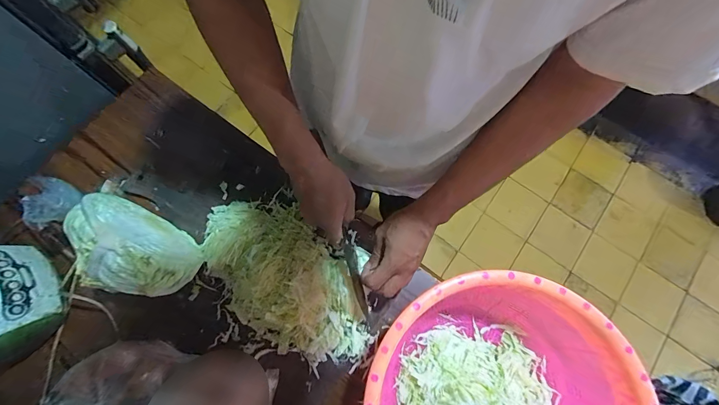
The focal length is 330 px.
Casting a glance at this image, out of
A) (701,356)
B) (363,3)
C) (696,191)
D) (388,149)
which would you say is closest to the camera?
(363,3)

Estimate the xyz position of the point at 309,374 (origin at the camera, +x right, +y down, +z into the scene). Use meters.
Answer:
(-0.075, 0.260, 0.495)

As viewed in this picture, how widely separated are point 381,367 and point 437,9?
1.151ft

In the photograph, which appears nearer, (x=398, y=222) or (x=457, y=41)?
(x=457, y=41)

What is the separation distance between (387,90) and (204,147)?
436 millimetres

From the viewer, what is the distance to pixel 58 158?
0.581m

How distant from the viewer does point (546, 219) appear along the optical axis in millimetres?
1307

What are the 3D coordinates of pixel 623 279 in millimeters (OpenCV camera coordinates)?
(1000, 290, 1241)

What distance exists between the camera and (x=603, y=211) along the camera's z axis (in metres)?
1.313

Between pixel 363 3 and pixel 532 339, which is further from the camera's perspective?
pixel 532 339

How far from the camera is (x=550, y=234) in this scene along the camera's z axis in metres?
1.291

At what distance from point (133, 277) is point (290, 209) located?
0.237m

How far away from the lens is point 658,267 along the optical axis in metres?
1.236

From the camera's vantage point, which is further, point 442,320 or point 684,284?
point 684,284

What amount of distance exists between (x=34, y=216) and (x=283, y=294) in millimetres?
356

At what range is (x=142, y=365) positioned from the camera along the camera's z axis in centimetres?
44.0

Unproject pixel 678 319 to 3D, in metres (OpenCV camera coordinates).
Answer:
(1.158, 0.424, 1.189)

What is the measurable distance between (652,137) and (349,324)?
60.69 inches

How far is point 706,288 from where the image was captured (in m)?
1.277

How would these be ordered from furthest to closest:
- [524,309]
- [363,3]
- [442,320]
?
[442,320] > [524,309] > [363,3]

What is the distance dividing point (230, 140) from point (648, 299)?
4.971ft

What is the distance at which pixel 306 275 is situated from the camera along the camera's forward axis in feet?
1.593

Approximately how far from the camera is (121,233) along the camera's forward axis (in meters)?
0.434
